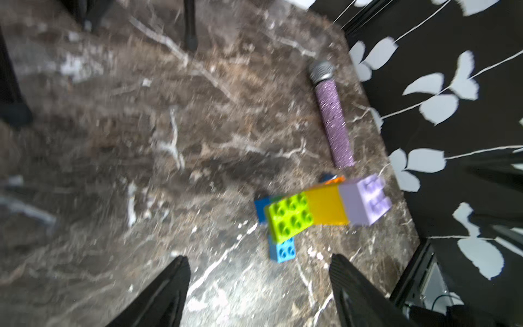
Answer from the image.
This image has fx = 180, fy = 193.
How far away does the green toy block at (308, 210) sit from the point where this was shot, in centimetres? The green toy block at (308, 210) sits about 18.3 cm away.
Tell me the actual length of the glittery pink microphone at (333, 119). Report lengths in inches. Maybe 8.9 in.
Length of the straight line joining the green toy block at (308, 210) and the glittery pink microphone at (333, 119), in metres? ~0.272 m
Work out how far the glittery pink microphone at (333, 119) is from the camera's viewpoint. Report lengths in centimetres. It's 39.5 cm away.
